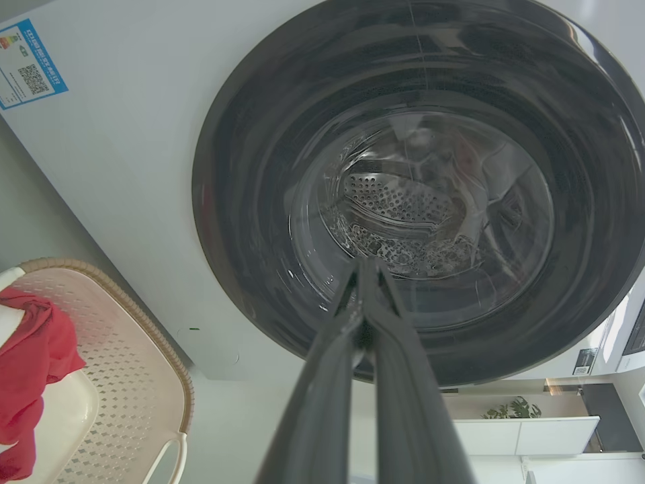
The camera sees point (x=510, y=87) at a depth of 26.6 cm.
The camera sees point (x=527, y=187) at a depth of 33.4 cm.
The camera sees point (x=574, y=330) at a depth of 35.8 cm.
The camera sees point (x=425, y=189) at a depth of 38.5 cm.
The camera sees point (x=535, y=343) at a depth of 39.1 cm.
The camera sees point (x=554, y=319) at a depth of 36.7 cm.
